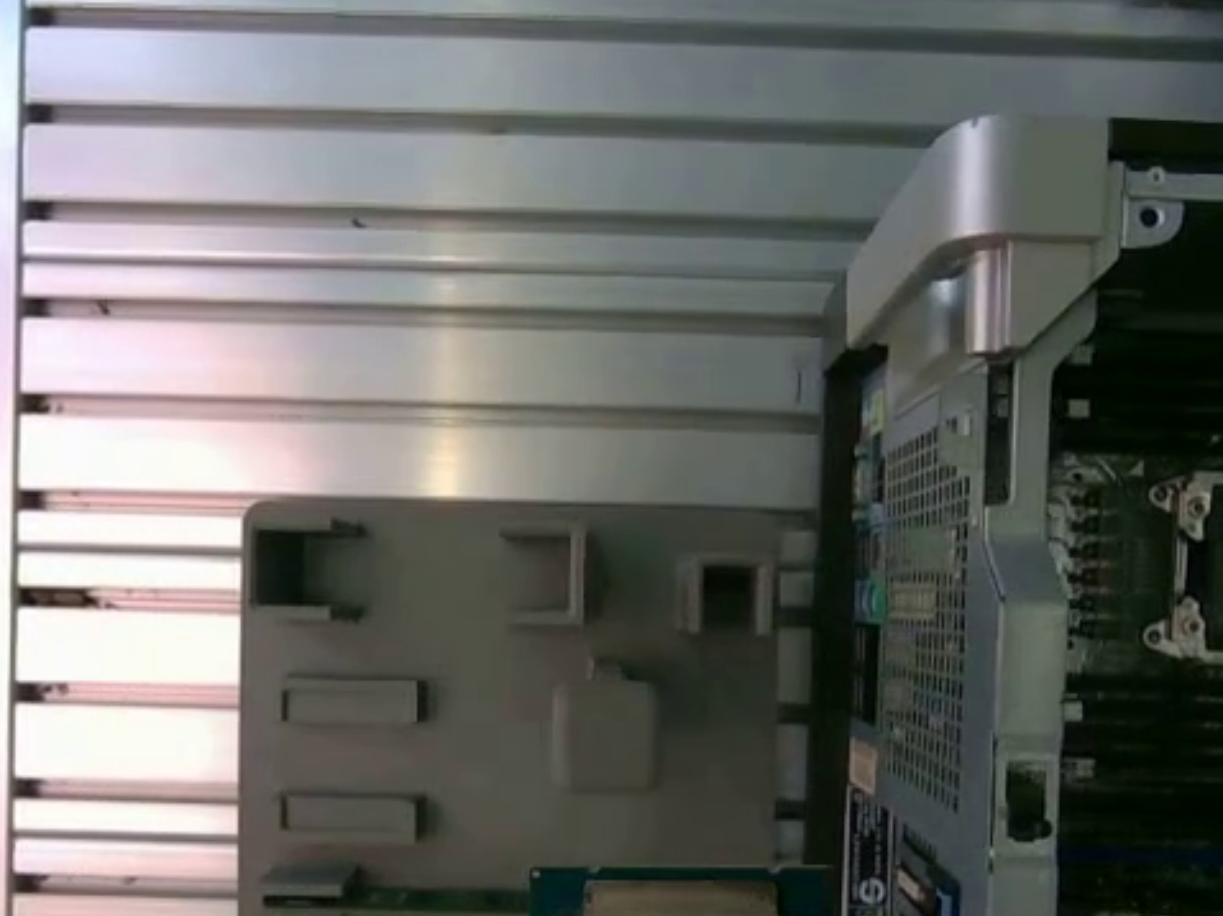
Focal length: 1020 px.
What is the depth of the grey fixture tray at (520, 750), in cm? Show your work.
True span ≈ 22.2 cm
Edges: (238, 755), (786, 764)
Span in the image = √((786 − 238)² + (764 − 755)²) = 548 px
Distance from the camera = focal length × true span / span in the image = 1020 × 22.2 / 548 = 41.3 cm
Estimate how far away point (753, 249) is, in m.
0.413
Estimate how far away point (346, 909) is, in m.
0.395
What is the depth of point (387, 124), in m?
0.412
